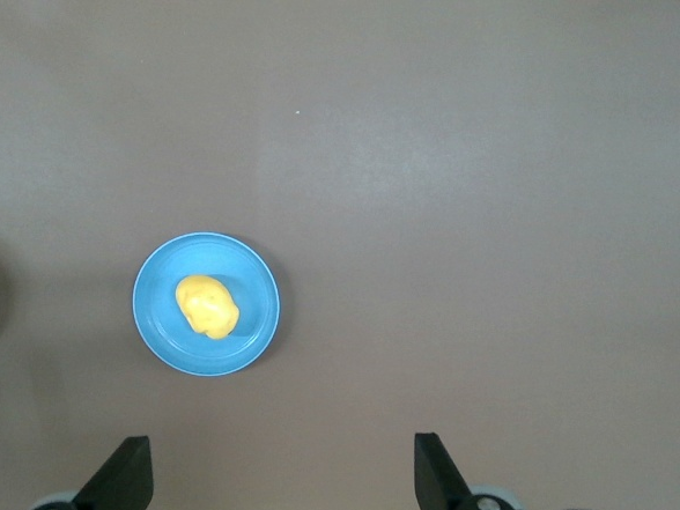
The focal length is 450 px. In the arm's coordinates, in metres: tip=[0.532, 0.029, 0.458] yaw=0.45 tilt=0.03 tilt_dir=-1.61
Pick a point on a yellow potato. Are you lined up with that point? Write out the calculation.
Yellow potato: pixel (208, 307)
Spot straight below the gripper: (306, 274)
Error right in the image ≈ -0.124 m
Error up in the image ≈ -0.032 m
Image right, in the arm's axes = (cos(yaw), sin(yaw)) = (cos(0.45), sin(0.45)) = (0.900, 0.435)
Image up, in the arm's axes = (-sin(yaw), cos(yaw)) = (-0.435, 0.900)
Move = error right · image right + error up · image up = -0.124 · (0.900, 0.435) + (-0.032) · (-0.435, 0.900) = (-0.098, -0.083) m
Target = tip + move = (0.532, 0.029) + (-0.098, -0.083) = (0.434, -0.054) m
Distance to move = √((-0.098)² + (-0.083)²) = 0.128 m
Lined up (within 0.02 m)? 0.128 ≥ 0.02, so no
